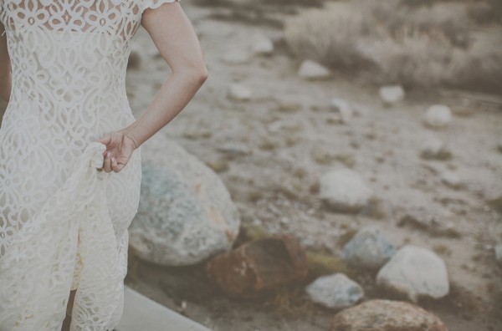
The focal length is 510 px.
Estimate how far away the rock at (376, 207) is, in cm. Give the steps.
Edges: (360, 212), (389, 212)
True size ≈ 25.3 cm
Apparent size = 389 − 360 = 29 px
Distance from the camera = focal length × true size ÷ apparent size = 510 × 25.3 ÷ 29 = 444.9 cm
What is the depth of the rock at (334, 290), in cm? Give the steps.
Edges: (310, 299), (362, 288)
True size ≈ 32.9 cm
Apparent size = √((362 − 310)² + (299 − 288)²) = 53 px
Distance from the camera = focal length × true size ÷ apparent size = 510 × 32.9 ÷ 53 = 316.6 cm
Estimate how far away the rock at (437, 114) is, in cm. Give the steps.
Edges: (423, 116), (452, 116)
True size ≈ 36.0 cm
Apparent size = 452 − 423 = 29 px
Distance from the camera = focal length × true size ÷ apparent size = 510 × 36.0 ÷ 29 = 633.1 cm
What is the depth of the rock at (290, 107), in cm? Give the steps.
Edges: (277, 106), (301, 106)
True size ≈ 31.0 cm
Apparent size = 301 − 277 = 24 px
Distance from the camera = focal length × true size ÷ apparent size = 510 × 31.0 ÷ 24 = 658.8 cm
